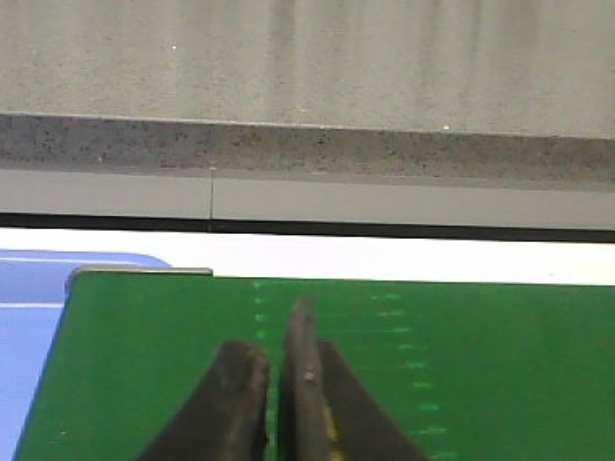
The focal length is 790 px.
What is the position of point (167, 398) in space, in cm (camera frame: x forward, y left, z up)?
(35.3, 6.3, -7.5)

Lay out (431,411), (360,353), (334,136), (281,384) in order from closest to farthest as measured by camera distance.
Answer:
(281,384)
(431,411)
(360,353)
(334,136)

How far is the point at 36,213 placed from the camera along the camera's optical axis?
60.8 cm

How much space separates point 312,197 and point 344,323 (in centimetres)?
21.7

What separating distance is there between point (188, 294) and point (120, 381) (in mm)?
76

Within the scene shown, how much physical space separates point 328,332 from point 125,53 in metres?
0.417

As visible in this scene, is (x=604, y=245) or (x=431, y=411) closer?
(x=431, y=411)

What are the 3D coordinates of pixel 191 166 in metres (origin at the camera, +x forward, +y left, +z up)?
(0.595, 0.088, 0.048)

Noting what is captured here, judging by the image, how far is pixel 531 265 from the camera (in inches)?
24.23

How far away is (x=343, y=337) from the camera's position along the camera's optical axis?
0.403 meters

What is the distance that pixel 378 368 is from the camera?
384 millimetres

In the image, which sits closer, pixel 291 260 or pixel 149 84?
pixel 291 260

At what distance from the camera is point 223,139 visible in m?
0.585

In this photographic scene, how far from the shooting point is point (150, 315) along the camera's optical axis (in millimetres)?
407

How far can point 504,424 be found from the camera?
0.356 metres

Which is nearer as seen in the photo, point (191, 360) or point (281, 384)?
point (281, 384)

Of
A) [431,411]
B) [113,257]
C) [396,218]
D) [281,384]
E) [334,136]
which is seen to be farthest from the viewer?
[396,218]

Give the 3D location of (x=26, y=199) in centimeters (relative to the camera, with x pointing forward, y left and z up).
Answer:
(60.2, 21.6, 2.4)

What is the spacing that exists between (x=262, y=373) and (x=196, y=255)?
49.5cm

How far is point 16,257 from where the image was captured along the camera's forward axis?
1.664 feet

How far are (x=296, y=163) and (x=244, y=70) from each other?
0.486ft

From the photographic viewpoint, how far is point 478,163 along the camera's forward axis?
609mm

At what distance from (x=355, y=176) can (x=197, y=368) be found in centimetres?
27.4
